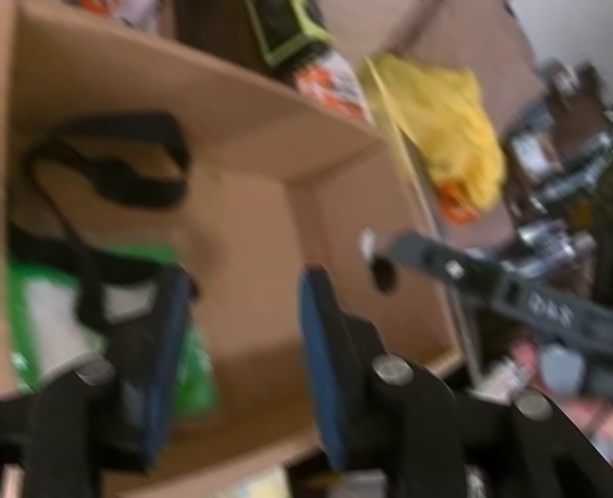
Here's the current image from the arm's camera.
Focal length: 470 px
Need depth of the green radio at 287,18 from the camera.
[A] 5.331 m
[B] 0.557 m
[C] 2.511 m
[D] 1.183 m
B
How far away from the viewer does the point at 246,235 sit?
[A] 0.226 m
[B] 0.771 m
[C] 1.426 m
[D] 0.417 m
D
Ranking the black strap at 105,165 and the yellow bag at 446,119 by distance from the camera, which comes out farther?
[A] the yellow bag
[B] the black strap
A
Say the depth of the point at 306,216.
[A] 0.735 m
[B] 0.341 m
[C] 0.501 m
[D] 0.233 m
C
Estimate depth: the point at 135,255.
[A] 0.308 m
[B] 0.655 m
A
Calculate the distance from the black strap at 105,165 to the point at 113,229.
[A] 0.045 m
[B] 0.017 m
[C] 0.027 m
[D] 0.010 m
A
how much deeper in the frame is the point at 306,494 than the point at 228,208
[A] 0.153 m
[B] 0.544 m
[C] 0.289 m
B
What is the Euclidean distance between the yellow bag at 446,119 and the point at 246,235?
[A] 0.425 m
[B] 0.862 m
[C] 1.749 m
B
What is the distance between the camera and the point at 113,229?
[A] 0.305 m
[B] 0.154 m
A
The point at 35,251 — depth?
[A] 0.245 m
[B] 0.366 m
A
